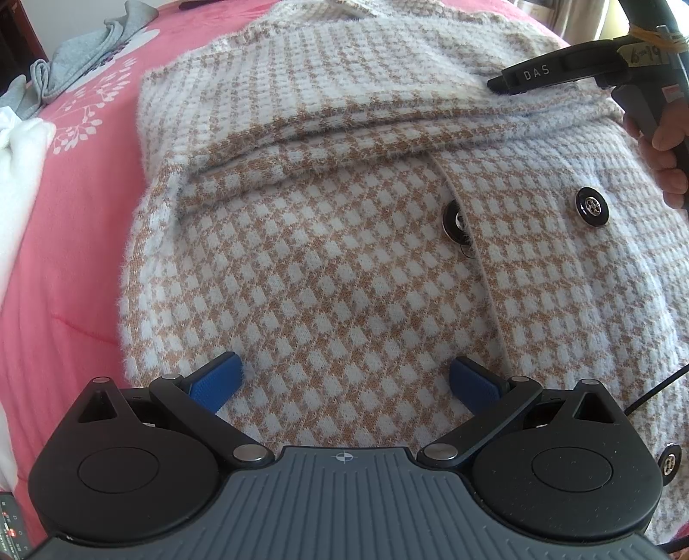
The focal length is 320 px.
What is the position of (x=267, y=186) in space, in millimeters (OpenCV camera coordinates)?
(-43, -54, 170)

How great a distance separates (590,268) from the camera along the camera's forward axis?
133mm

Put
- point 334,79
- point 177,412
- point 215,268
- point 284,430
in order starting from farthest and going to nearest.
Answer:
point 334,79
point 215,268
point 284,430
point 177,412

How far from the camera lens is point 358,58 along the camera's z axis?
204 millimetres

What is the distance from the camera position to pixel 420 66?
196 millimetres

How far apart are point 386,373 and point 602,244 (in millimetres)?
134

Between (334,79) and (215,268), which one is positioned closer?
(215,268)

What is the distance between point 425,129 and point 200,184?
134 mm

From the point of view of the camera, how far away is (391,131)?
6.87 inches

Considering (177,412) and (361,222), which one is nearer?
(177,412)

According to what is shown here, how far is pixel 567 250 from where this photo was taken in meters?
0.14

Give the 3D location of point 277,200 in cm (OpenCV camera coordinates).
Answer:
(-3.6, -4.5, 16.7)

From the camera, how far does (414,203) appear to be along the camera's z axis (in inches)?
6.45

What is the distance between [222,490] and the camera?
0.05 meters

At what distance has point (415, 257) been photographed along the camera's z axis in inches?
6.06

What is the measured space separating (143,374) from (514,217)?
0.20 meters

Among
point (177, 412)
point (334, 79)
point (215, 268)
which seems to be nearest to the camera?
point (177, 412)

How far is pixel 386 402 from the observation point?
0.13 metres

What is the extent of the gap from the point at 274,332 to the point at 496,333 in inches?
4.03

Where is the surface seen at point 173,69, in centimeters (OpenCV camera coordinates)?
(-16.4, -20.4, 22.5)

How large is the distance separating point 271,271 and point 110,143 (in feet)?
0.88

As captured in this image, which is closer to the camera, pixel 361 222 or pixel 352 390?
pixel 352 390

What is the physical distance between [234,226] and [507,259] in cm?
13.9
